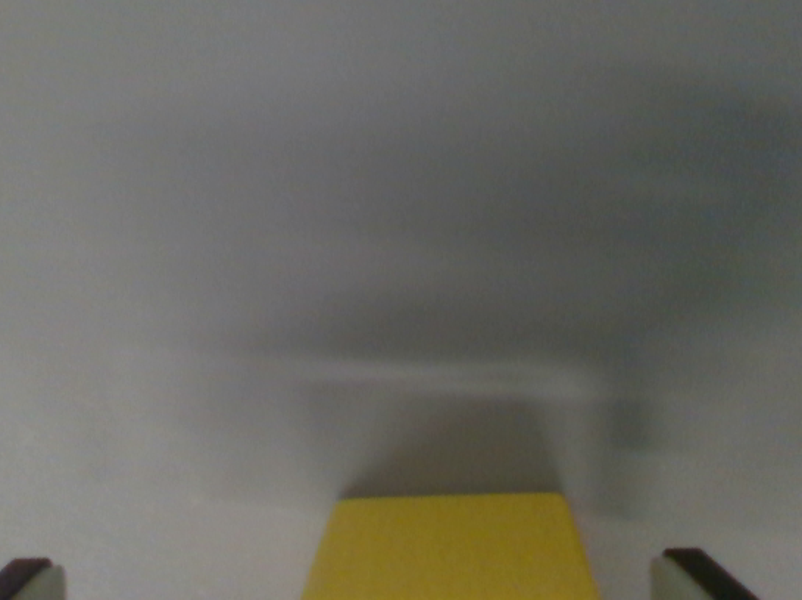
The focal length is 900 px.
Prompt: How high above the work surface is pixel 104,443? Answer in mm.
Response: 0

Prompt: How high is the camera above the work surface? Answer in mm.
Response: 163

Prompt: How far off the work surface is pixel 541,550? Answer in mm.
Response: 26

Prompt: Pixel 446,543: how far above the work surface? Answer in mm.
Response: 22

